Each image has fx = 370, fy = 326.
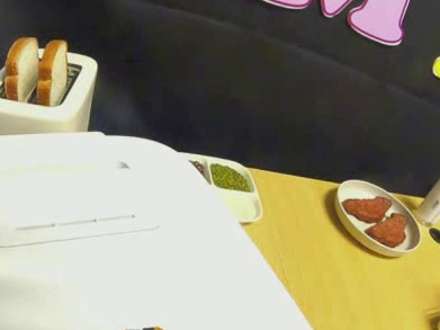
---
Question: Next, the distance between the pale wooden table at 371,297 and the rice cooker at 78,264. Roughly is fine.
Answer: 47 cm.

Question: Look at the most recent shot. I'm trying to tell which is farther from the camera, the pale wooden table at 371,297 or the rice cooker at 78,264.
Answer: The pale wooden table.

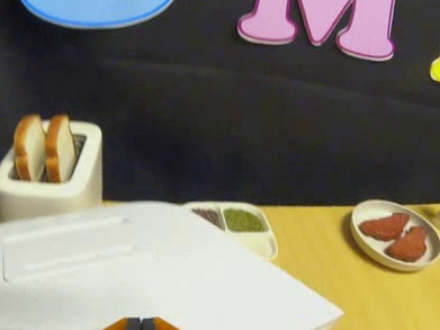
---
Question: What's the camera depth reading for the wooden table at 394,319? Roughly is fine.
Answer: 46 cm.

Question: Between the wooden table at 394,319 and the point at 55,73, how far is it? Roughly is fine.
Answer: 71 cm.

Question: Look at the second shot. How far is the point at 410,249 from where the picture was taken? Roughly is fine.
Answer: 60 cm.

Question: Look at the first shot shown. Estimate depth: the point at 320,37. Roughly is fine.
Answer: 63 cm.

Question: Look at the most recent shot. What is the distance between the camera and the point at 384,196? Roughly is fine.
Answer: 88 cm.

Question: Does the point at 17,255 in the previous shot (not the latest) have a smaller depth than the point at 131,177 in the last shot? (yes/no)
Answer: Yes.

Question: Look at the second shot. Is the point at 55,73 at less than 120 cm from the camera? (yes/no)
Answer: Yes.

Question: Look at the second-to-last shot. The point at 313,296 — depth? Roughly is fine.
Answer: 47 cm.

